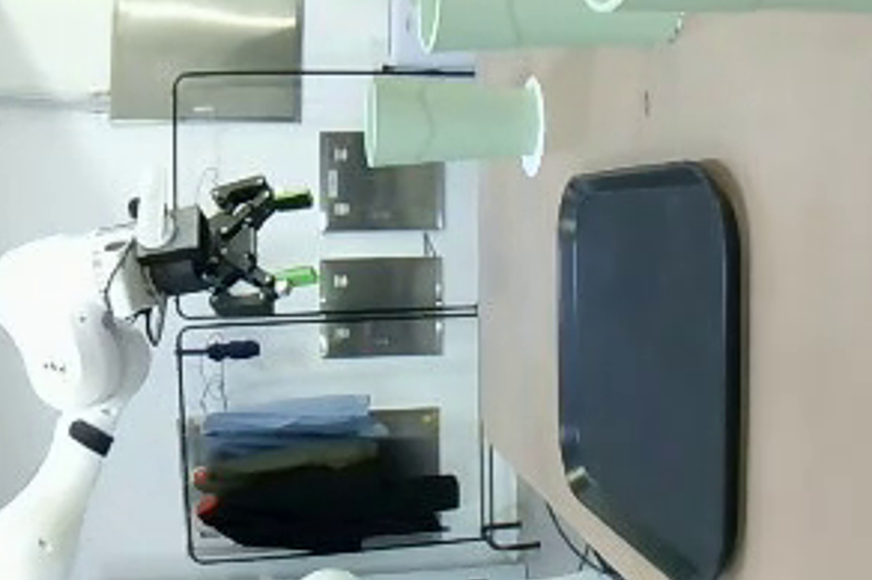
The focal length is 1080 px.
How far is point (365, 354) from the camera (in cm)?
443.7
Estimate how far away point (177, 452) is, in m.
4.272
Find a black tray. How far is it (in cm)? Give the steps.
Position in the image: (646, 237)
Endpoints: (649, 168), (649, 560)
Size in the image = 560 - 168 = 392 px
Real size ~ 26.2 cm
Distance from the camera = focal length * real size / size in the image = 1080 * 26.2 / 392 = 72.2 cm
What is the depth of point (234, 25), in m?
4.252
